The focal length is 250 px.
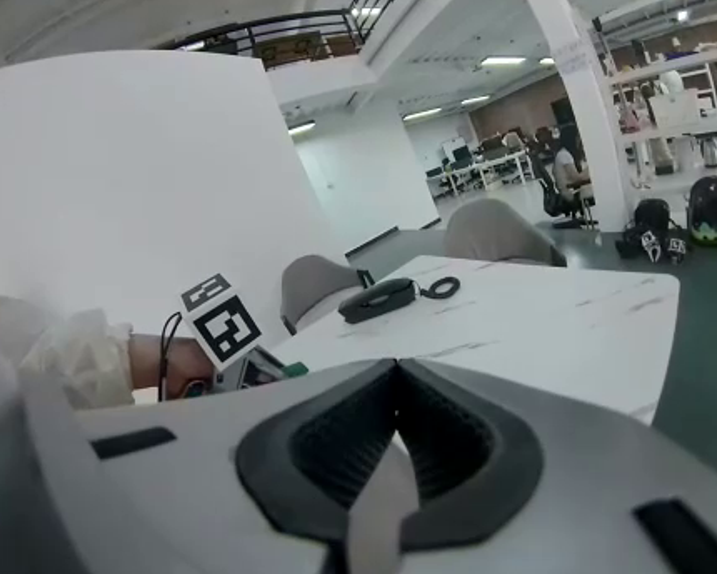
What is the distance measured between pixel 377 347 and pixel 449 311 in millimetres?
160

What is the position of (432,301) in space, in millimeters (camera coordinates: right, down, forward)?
(165, 35, 552)

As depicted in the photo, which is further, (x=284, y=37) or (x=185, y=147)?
(x=284, y=37)

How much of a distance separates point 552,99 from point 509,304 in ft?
19.290

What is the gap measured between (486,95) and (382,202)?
11.079 feet

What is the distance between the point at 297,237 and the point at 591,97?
7.089 feet

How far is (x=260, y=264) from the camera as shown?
4.575ft

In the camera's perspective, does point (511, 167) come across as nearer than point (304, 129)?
No

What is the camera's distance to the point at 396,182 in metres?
4.468

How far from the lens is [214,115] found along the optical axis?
1138 millimetres

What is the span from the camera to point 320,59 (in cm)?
277.7

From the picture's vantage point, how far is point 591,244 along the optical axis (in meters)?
1.420

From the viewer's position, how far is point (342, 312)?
0.613m

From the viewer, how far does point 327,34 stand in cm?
254.3

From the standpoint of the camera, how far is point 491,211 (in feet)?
2.917

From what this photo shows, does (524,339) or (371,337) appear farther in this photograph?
(371,337)

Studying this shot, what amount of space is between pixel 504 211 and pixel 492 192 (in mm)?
4461

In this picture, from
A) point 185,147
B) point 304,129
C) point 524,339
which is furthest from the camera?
point 304,129

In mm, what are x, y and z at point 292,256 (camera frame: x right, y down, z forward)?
(-389, -174, 1470)

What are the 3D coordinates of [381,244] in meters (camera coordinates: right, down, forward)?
(0.402, -0.765, 4.495)

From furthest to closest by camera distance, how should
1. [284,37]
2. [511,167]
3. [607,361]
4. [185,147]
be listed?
[511,167]
[284,37]
[185,147]
[607,361]

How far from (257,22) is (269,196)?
3.029m

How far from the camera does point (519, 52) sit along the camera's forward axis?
9.819ft
